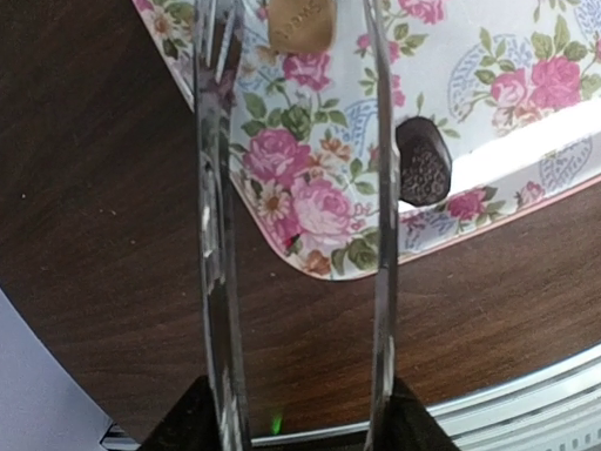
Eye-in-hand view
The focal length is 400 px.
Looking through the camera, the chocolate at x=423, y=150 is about 14 cm away.
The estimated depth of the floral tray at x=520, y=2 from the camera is 12 cm.
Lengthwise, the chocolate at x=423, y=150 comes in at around 3 cm.
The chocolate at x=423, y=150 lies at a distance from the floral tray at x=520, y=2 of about 7 cm.
